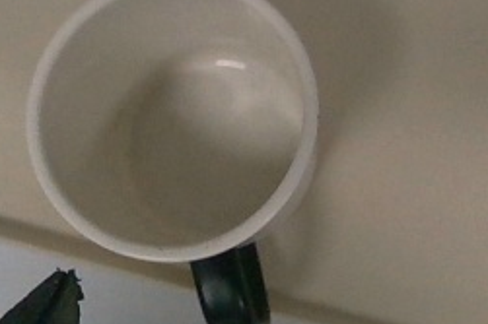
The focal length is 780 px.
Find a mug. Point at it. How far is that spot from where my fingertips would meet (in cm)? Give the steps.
Where the fingertips would meet: pixel (362, 276), depth ≈ 10.0 cm
Mug: pixel (174, 94), depth ≈ 33.8 cm
Ahead = object depth − fingertip depth = 33.8 − 10.0 = 23.8 cm
Right of the fingertips ≈ -6.4 cm
Down from the fingertips ≈ -2.6 cm
Total distance = √(ahead² + right² + down²) = √(23.8² + (-6.4)² + (-2.6)²) = 24.8 cm
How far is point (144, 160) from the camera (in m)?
0.330
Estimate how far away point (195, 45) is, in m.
0.329
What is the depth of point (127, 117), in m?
0.327
